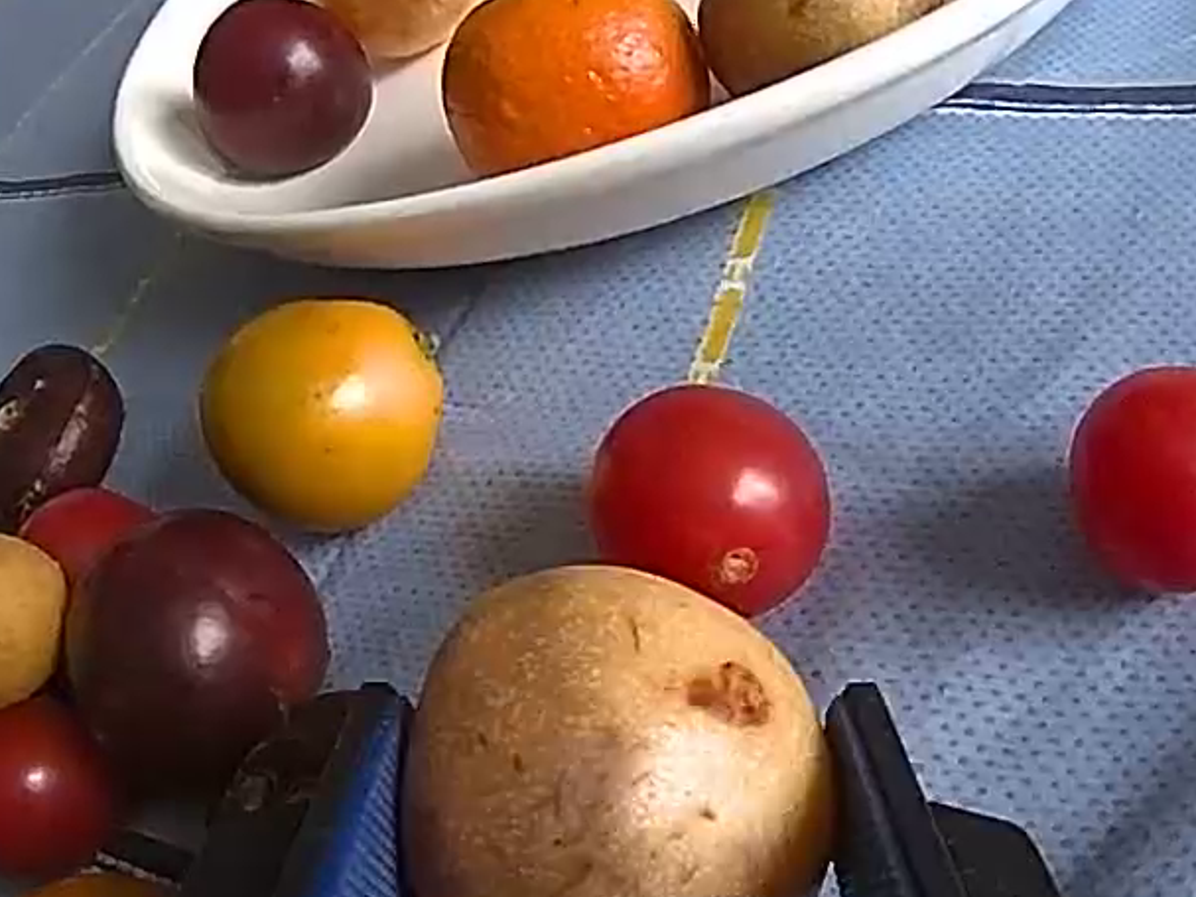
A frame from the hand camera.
A tool is carried from the yellow tomato at x=316, y=395 straight over to the red tomato at x=710, y=483. Does it head right or left in the picture?
Answer:
right
Pulling a blind down over this picture from the top, which disappears first: the tan round fruit at x=621, y=777 or the yellow tomato at x=316, y=395?
Answer:
the yellow tomato
A person stands across from the camera looking straight at it. To that person, is the yellow tomato at x=316, y=395 on the left or right side of the red tomato at x=710, y=483?
Answer:
right
If pixel size alone were used to judge real size, would that method overestimate or underestimate the tan round fruit at x=621, y=777 relative to the yellow tomato at x=316, y=395?
Answer:
overestimate
If the camera fired its flash, would the tan round fruit at x=621, y=777 catch less of that light than the yellow tomato at x=316, y=395?
Answer:
no
